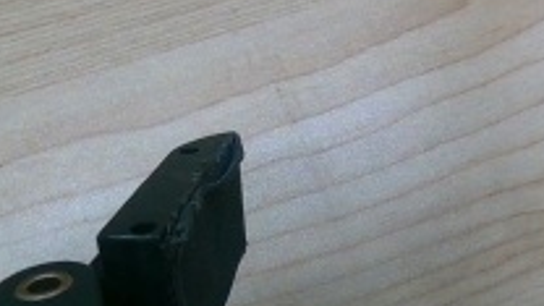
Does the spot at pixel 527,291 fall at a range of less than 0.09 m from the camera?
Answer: Nope.
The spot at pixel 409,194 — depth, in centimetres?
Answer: 13 cm.
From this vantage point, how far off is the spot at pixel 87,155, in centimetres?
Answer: 14 cm.
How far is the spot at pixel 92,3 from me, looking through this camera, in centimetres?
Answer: 16 cm.
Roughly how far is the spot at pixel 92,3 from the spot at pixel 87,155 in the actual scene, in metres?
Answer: 0.04 m.
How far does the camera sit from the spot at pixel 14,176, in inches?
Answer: 5 in.
